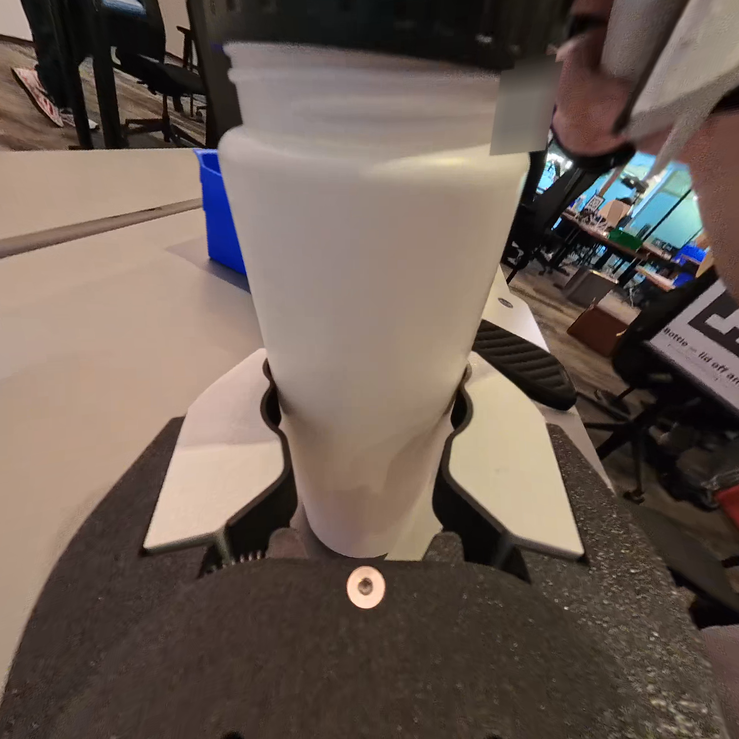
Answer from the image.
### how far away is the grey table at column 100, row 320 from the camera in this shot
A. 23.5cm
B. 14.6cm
A

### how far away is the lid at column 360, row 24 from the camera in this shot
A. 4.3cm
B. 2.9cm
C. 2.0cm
A

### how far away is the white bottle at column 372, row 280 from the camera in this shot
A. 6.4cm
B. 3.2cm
A

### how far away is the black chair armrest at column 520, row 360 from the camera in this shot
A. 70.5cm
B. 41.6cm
B

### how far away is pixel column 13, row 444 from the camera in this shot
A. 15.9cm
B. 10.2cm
A

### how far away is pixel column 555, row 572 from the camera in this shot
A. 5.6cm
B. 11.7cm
A

